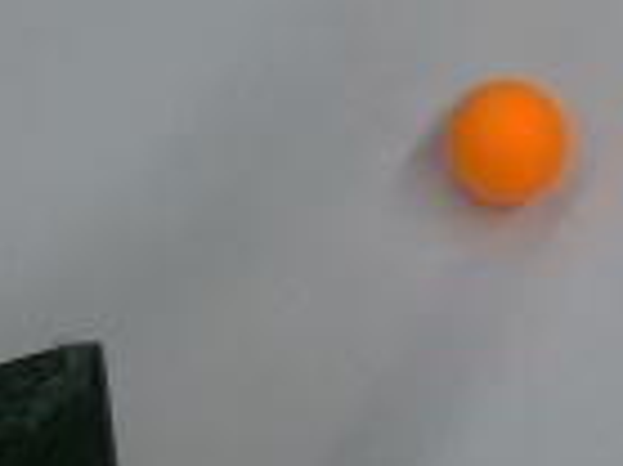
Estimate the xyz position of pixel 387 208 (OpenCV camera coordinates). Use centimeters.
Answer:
(2.8, -0.9, 34.9)

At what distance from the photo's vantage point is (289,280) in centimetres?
34.3

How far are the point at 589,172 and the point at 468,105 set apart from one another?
0.057 m

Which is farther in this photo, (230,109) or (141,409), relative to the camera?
(230,109)

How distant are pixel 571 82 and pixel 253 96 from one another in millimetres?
118

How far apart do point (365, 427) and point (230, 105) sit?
5.26 inches

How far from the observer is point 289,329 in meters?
0.335

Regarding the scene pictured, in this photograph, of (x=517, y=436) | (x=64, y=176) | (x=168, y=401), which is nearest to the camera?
(x=517, y=436)

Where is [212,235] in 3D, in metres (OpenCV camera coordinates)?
(-0.033, 0.001, 0.355)

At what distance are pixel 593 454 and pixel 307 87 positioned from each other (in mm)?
172

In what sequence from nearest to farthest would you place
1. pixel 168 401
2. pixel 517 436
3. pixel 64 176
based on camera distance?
pixel 517 436
pixel 168 401
pixel 64 176

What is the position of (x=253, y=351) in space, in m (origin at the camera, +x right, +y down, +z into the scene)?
(-0.018, 0.040, 0.334)

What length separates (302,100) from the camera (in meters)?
0.373

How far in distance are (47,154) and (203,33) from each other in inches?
2.88

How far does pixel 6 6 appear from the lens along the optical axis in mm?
409

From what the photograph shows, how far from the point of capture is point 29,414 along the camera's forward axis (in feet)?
0.255

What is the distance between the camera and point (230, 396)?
1.078 ft

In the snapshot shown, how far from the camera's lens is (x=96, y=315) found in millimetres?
349

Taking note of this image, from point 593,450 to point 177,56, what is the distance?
0.701ft

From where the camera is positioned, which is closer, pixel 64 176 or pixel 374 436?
pixel 374 436

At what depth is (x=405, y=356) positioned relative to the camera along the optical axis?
324 mm

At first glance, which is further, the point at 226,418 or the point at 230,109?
the point at 230,109

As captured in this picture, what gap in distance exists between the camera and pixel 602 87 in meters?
0.355
